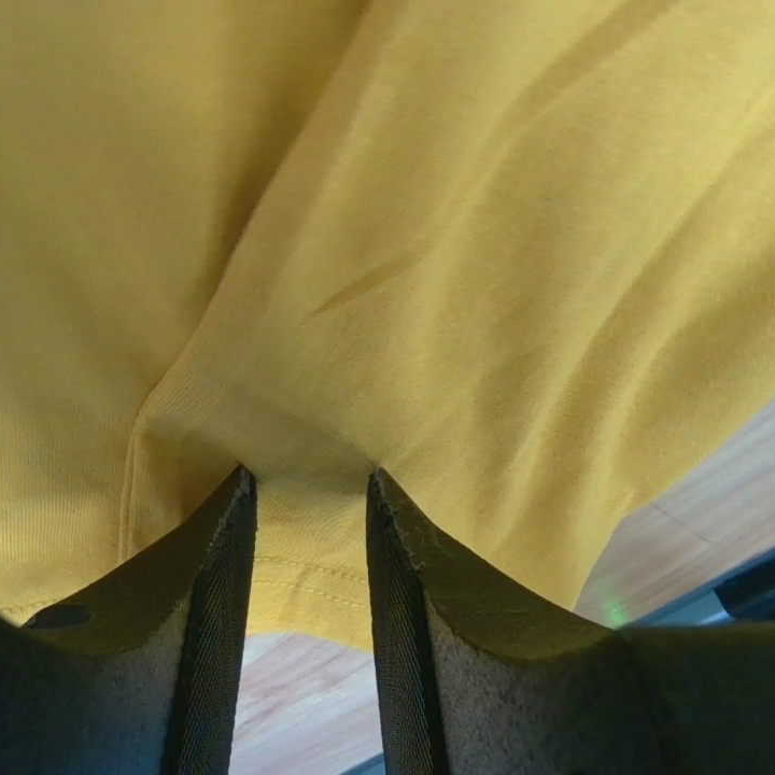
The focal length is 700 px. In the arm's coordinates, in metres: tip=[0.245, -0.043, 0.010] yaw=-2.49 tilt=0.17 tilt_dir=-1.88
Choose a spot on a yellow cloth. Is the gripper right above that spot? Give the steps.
Yellow cloth: pixel (450, 240)
Going straight down, the gripper lands at: (310, 480)
Offset right in the picture ≈ 0.024 m
Offset up in the picture ≈ 0.056 m
Picture right, in the arm's axes = (cos(yaw), sin(yaw)) = (cos(-2.49), sin(-2.49)) = (-0.795, -0.606)
Picture up, in the arm's axes = (-sin(yaw), cos(yaw)) = (0.606, -0.795)
Move = offset right × picture right + offset up × picture up = 0.024 × (-0.795, -0.606) + 0.056 × (0.606, -0.795) = (0.015, -0.059) m
Goal = tip + move = (0.245, -0.043) + (0.015, -0.059) = (0.260, -0.102) m
Distance to move = √(0.015² + (-0.059)²) = 0.061 m
Lined up (within 0.02 m)? 0.061 ≥ 0.02, so no
